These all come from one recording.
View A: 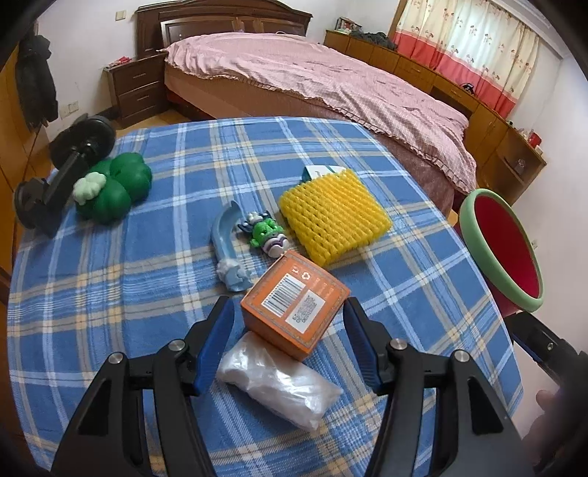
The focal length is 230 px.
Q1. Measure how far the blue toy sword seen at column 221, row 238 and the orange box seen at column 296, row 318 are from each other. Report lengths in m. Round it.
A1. around 0.10 meters

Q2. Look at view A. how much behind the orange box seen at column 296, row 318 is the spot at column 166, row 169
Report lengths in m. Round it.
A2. around 0.11 meters

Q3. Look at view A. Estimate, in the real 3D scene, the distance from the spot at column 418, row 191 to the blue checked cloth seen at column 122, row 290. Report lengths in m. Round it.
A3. around 0.36 meters

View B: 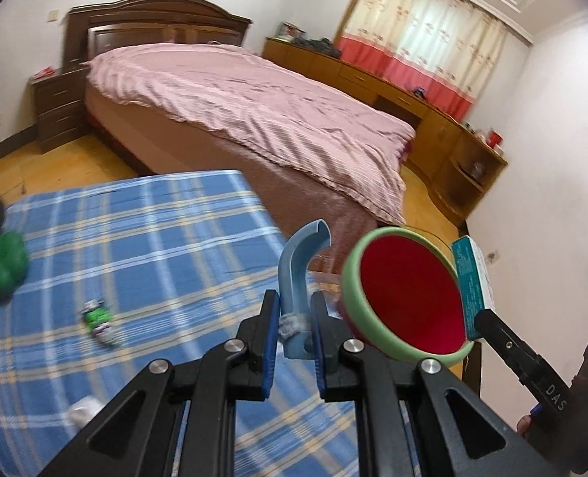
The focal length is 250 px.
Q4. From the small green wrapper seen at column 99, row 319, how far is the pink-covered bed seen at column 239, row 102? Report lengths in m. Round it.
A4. around 0.92 meters

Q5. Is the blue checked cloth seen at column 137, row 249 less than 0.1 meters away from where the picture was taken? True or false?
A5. false

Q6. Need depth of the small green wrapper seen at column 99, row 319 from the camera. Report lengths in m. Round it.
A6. around 0.17 meters

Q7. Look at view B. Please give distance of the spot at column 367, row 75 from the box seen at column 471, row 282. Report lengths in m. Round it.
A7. around 3.01 meters

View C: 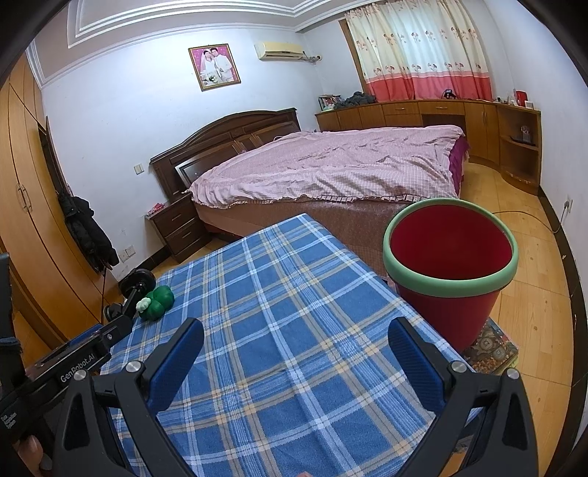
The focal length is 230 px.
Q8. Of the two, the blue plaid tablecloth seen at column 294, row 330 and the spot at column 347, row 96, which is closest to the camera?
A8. the blue plaid tablecloth seen at column 294, row 330

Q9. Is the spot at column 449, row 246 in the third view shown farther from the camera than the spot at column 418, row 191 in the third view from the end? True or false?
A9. true

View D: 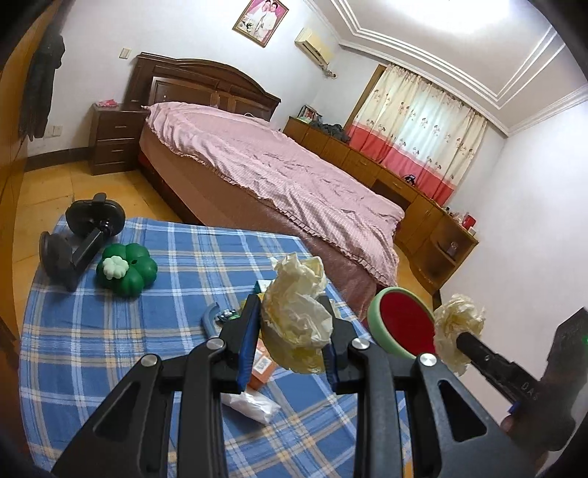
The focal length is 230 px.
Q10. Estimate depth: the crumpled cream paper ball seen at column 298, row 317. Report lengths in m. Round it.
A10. around 0.09 meters

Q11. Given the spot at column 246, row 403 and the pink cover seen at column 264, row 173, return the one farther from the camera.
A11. the pink cover seen at column 264, row 173

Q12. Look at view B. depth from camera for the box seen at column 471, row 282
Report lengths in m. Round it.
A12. around 0.16 meters

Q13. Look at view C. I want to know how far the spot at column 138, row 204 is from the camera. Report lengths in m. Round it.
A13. around 1.77 meters

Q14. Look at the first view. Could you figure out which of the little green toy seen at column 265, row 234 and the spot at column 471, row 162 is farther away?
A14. the spot at column 471, row 162

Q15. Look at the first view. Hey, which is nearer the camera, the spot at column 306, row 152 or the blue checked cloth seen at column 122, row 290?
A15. the blue checked cloth seen at column 122, row 290

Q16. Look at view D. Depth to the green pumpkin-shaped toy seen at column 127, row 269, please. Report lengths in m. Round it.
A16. around 0.24 meters

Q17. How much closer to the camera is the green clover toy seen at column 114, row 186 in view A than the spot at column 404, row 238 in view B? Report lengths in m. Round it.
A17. 0.26 meters

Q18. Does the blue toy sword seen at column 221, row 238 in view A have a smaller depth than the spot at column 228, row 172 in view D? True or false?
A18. true

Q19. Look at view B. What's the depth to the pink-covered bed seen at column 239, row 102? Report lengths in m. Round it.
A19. around 0.86 meters

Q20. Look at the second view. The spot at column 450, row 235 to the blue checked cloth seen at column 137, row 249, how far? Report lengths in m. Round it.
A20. around 2.19 meters

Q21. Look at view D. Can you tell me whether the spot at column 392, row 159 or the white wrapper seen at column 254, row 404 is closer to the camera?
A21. the white wrapper seen at column 254, row 404

